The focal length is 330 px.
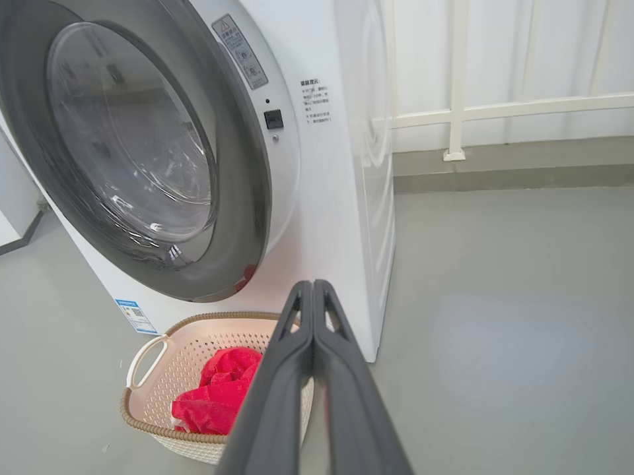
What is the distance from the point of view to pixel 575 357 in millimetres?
516

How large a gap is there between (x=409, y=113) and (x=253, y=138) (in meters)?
0.957

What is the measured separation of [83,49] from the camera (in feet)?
1.237

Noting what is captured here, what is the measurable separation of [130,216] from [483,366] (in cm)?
62.8

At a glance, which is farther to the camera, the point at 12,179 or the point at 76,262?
the point at 12,179

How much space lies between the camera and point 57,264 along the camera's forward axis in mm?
1160

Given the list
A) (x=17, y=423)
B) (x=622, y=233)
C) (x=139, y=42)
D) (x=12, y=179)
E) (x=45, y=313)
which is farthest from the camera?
(x=12, y=179)

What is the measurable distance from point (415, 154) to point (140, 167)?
952mm

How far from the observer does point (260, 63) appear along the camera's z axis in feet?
1.161

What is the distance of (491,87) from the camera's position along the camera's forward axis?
1.058m

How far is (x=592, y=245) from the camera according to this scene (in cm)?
72.6

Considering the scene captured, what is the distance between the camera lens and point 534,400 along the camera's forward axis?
47.1cm

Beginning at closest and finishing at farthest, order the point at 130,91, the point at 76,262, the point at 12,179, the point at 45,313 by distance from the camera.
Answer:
the point at 130,91, the point at 45,313, the point at 76,262, the point at 12,179

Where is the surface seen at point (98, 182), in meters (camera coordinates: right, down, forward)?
(-0.361, -0.091, 0.509)

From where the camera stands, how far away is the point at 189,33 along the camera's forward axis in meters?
0.297

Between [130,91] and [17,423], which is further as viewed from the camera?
[17,423]

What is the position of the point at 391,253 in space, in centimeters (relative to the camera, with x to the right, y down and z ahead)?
(16.7, 3.7, 75.1)

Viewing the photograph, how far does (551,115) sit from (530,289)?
2.451 ft

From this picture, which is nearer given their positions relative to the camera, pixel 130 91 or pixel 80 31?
pixel 80 31

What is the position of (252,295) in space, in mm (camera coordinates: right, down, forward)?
(-111, 100, 543)

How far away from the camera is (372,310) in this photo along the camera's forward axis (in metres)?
0.518

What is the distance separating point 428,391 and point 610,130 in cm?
111.0

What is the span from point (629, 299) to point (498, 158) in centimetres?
60.7
